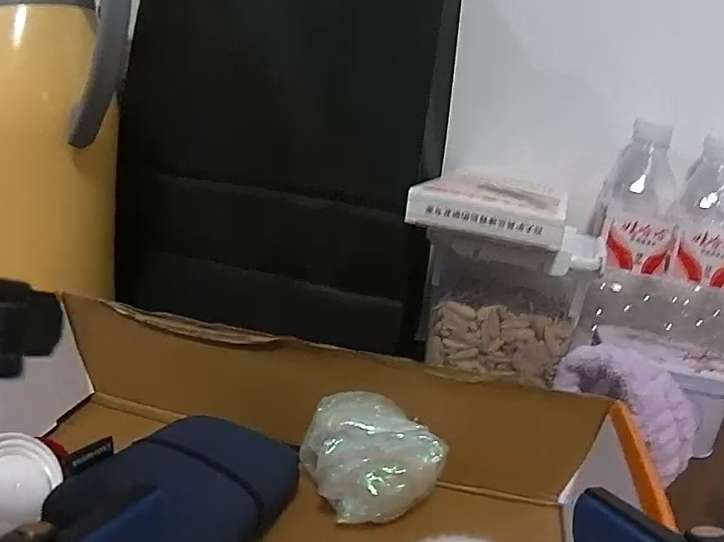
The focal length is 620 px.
The photo shows the open cardboard box at column 239, row 365, relative to the white lid at column 9, row 473, on the right.
Sliding the seed jar at column 498, row 302 over to the white lid at column 9, row 473 would move it in the image in this vertical direction: down.
Horizontal move in the image needed to bring the navy pouch at column 197, row 482 to the seed jar at column 498, row 302: right.
With respect to the open cardboard box at column 239, row 365, the pale green crinkly bag at column 373, row 457 is positioned to the right in the frame.
the on-screen vertical direction for getting the open cardboard box at column 239, row 365 to the navy pouch at column 197, row 482 is down
Vertical direction in the photo, the pale green crinkly bag at column 373, row 457 to the seed jar at column 498, row 302: up.
the depth move for the seed jar at column 498, row 302 to reach the pale green crinkly bag at column 373, row 457, relative to the camera, is closer
the depth move for the navy pouch at column 197, row 482 to reach the seed jar at column 498, row 302, relative to the camera, is farther
